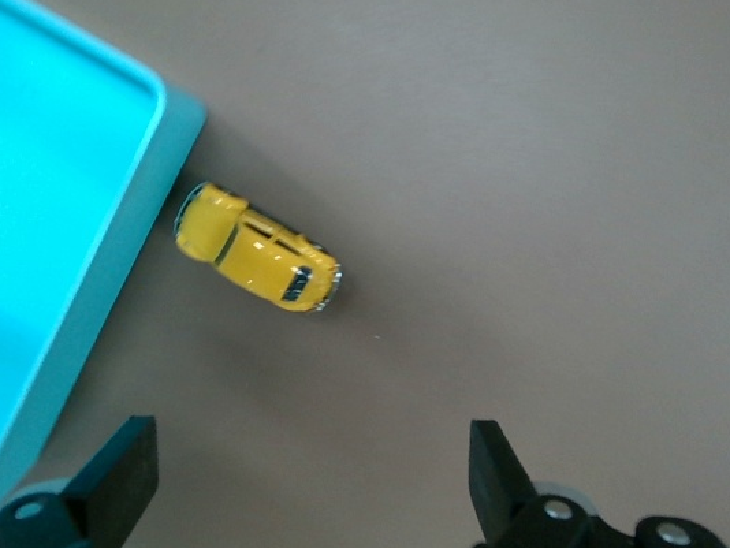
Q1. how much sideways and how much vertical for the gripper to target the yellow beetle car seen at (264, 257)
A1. Left 41 mm, up 31 mm.

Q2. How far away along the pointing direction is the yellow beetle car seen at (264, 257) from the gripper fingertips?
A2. Approx. 162 mm.

